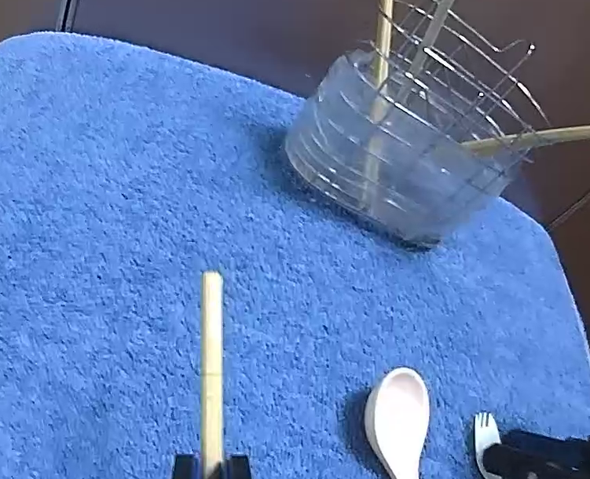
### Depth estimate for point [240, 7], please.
It's roughly 35.1 cm from the lens.

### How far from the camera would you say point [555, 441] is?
26.7 cm from the camera.

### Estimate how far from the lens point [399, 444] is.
Approximately 23.0 cm.

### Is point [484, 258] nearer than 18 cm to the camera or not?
no

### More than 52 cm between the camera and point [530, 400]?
no

